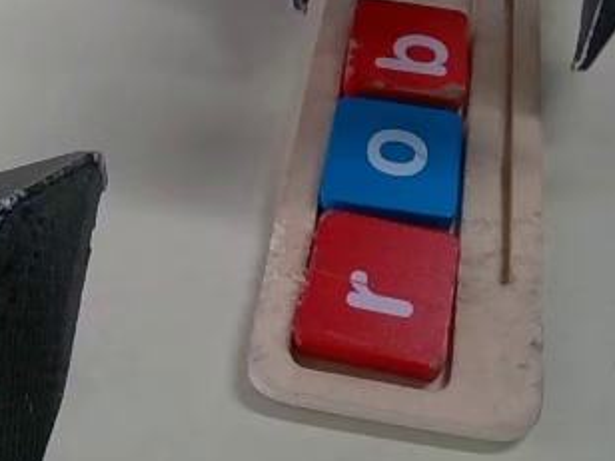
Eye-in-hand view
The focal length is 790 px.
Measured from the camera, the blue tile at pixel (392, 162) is 6.9 inches away.
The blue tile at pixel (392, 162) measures 1.2 inches across.
